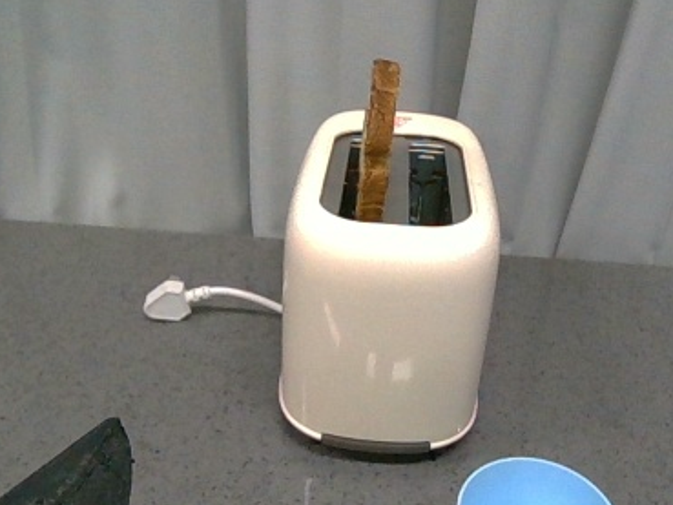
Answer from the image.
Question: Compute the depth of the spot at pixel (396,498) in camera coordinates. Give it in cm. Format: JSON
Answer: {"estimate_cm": 44.8}

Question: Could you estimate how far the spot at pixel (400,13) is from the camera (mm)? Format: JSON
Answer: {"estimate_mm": 632}

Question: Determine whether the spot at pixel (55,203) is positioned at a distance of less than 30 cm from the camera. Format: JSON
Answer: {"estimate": false}

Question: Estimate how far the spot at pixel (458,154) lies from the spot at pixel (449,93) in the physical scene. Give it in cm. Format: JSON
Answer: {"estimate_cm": 18.0}

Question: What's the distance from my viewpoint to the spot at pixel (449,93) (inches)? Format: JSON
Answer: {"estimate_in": 26.7}

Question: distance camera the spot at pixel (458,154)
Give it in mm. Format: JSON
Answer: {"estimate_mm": 516}

